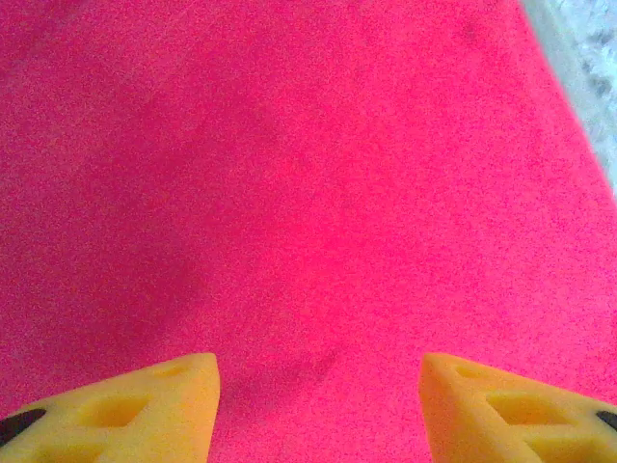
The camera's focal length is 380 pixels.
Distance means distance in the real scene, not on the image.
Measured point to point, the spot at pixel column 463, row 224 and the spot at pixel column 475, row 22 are 0.08 meters apart.
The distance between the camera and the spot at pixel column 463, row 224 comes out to 0.16 meters.
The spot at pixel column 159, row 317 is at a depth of 0.11 meters.
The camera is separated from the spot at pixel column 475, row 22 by 0.15 meters.
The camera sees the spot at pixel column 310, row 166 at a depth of 0.12 meters.
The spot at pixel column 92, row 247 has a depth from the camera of 0.10 meters.
